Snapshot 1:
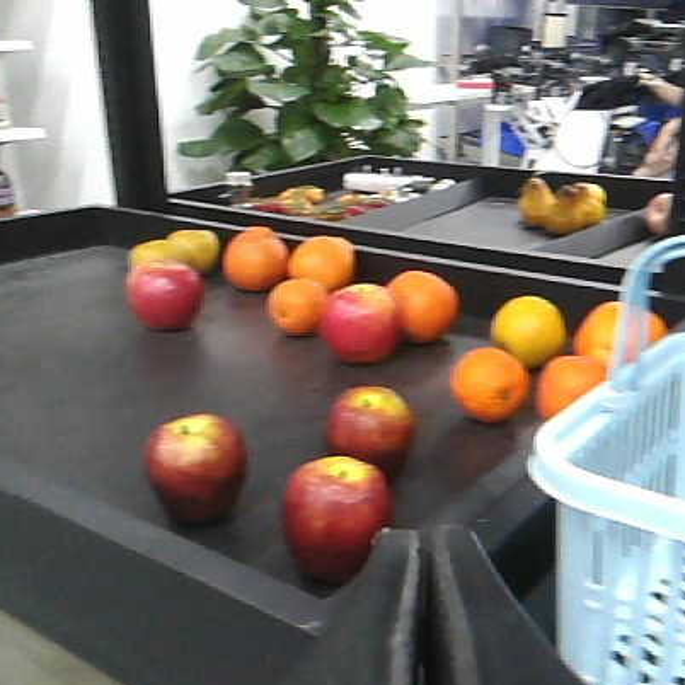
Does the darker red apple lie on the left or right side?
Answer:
left
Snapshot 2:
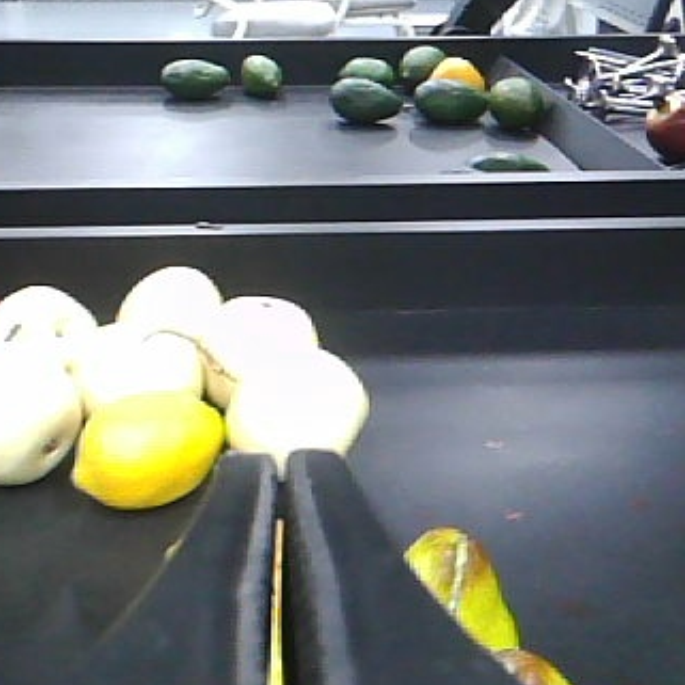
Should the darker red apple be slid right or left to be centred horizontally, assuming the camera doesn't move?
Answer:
left
